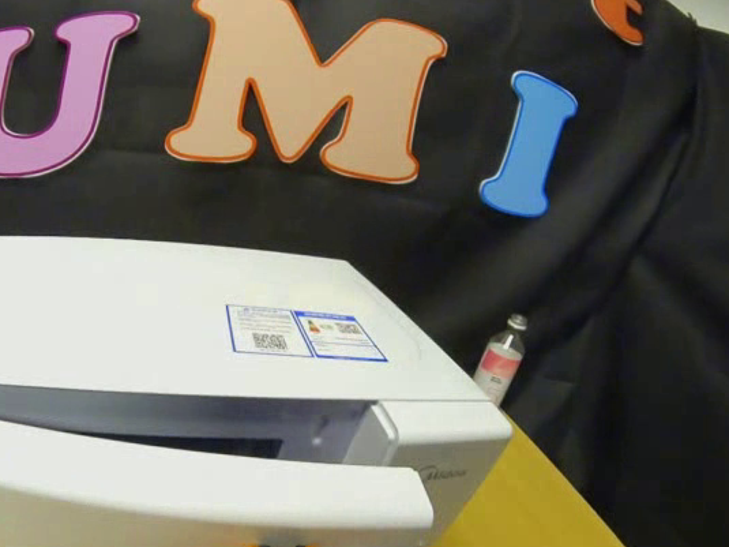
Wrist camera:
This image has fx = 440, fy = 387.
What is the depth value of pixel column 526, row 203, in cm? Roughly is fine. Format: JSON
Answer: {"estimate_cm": 70}
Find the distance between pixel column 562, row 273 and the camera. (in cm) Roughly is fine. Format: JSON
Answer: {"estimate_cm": 77}
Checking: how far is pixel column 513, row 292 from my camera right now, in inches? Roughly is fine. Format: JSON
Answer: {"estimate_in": 29}
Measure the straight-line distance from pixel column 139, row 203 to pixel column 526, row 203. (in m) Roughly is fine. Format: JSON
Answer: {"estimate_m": 0.60}
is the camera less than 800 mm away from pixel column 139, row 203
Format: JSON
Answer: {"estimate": true}
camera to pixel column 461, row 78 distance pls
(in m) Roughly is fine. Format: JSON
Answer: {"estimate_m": 0.61}
